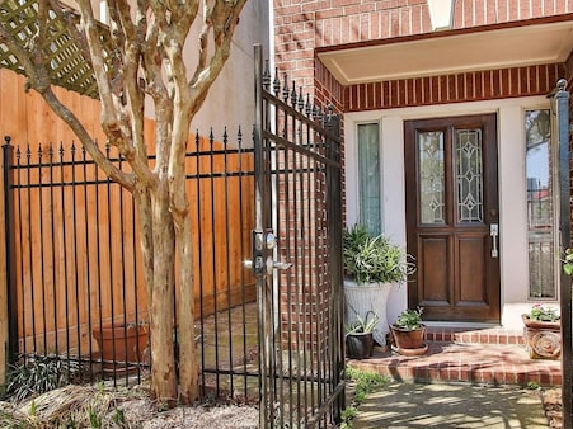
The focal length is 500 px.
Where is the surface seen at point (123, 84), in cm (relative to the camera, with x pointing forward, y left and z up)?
(340, 105, 85)

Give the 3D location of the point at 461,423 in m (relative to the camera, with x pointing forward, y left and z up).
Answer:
(3.20, -1.15, -1.38)

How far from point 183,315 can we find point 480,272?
10.2 ft

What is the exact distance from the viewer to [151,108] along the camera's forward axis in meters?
7.22

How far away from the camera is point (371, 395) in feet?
12.4

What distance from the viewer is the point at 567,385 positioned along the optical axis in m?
2.66

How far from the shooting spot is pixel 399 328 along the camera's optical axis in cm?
449

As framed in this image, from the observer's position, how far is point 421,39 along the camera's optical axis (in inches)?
165

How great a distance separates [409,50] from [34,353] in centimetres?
407

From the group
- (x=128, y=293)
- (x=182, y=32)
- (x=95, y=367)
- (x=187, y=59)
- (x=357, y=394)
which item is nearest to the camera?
(x=182, y=32)

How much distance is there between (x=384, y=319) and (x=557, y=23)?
2925 mm

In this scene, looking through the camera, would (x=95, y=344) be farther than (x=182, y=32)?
Yes

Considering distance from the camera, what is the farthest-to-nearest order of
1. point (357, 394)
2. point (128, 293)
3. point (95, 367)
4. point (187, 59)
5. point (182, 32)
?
point (187, 59), point (128, 293), point (95, 367), point (357, 394), point (182, 32)

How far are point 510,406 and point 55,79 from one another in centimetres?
484

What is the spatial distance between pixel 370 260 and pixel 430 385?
123 centimetres

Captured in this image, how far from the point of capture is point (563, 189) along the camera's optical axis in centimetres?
269

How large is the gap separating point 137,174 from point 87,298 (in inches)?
94.7

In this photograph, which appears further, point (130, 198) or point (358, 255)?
point (130, 198)

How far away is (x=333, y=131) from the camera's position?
325 cm

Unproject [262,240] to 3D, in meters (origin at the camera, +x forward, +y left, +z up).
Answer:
(2.11, 0.10, -0.11)

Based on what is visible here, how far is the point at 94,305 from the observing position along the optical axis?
5.17 meters

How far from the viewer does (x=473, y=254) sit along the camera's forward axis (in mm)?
5021
